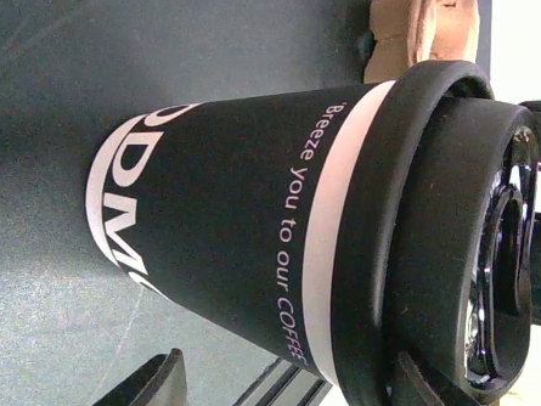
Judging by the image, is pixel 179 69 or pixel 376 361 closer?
pixel 376 361

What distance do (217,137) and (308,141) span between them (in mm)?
30

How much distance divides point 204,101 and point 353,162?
0.117 meters

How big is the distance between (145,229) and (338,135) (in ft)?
0.207

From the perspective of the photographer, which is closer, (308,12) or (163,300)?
(163,300)

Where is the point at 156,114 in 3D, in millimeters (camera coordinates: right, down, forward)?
(-36, -28, 155)

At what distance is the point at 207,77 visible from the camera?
198mm

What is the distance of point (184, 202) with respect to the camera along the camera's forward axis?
0.406ft

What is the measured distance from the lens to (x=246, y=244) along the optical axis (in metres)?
0.109

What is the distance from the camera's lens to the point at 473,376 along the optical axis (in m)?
0.102

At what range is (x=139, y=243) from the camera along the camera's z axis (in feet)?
0.451

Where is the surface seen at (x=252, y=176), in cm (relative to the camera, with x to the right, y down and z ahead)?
(-0.4, -0.6, 11.1)

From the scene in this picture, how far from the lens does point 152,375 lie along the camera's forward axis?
8.0cm

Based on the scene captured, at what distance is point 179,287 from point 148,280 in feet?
0.059

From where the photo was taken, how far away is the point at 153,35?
174 mm

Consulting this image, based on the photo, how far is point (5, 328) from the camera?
0.140m

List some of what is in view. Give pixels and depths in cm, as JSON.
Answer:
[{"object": "lidded cup", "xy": [225, 243], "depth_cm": 11.3}]

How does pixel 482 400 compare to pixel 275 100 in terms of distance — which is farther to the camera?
pixel 275 100
